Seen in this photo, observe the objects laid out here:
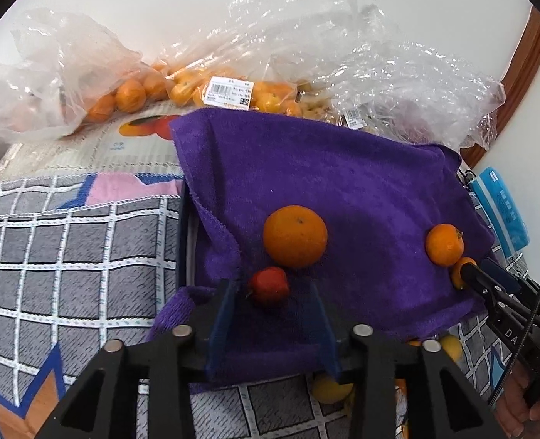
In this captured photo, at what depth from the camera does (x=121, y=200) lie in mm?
157

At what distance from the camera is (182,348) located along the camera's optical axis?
65 mm

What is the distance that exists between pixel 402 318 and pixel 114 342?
0.607ft

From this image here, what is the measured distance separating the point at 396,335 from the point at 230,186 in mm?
158

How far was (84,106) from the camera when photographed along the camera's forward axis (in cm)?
14.6

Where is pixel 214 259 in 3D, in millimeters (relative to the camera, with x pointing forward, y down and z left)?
(138, 24, 33)

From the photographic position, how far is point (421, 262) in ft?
0.626

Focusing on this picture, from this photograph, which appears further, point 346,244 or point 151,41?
point 151,41

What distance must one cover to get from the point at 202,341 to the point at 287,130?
19.7cm

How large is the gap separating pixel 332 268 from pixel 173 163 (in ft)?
0.520

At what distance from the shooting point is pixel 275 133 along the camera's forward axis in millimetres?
213

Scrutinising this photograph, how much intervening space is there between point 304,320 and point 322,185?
0.407 feet

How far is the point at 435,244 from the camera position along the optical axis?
0.184 meters

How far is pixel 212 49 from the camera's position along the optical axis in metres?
0.219

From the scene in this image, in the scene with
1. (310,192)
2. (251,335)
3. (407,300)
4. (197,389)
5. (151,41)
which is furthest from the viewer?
(151,41)

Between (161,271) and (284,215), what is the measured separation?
8.6cm

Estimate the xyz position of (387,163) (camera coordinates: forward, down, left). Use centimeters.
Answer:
(25.8, -6.9, -14.3)

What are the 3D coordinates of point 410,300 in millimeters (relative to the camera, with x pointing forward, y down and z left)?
(163, 66, -117)

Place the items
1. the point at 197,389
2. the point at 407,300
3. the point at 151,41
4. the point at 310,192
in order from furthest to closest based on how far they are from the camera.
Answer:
1. the point at 151,41
2. the point at 310,192
3. the point at 407,300
4. the point at 197,389

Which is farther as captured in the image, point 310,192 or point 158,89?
point 158,89

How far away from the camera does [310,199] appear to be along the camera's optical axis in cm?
19.9

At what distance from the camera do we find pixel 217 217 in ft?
0.522

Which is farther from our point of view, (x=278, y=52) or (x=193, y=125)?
(x=278, y=52)
